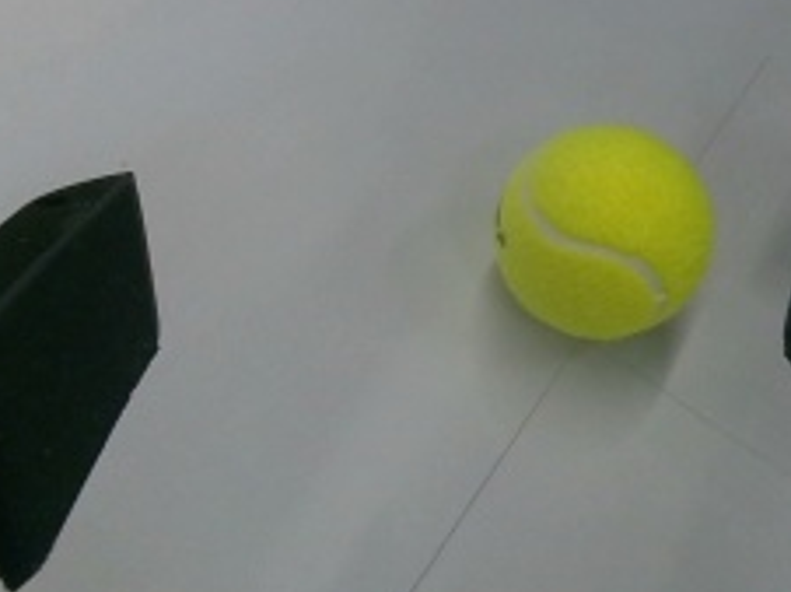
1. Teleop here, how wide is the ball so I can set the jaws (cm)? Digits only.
6.2
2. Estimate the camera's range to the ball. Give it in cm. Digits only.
21.0
